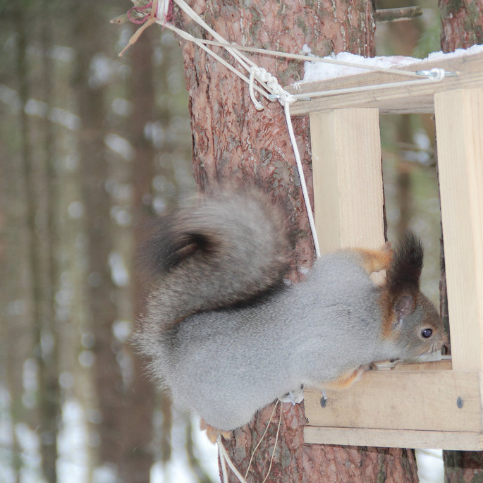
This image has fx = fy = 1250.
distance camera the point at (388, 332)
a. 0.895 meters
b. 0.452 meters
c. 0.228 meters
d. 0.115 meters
a
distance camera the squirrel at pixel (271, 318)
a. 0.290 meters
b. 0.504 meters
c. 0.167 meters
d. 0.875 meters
d
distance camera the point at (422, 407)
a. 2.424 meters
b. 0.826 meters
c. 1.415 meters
b
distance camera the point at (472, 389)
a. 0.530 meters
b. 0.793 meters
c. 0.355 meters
b
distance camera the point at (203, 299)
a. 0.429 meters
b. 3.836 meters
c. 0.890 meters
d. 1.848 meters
c
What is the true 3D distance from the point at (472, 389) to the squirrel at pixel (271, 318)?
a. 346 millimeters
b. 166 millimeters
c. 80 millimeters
b
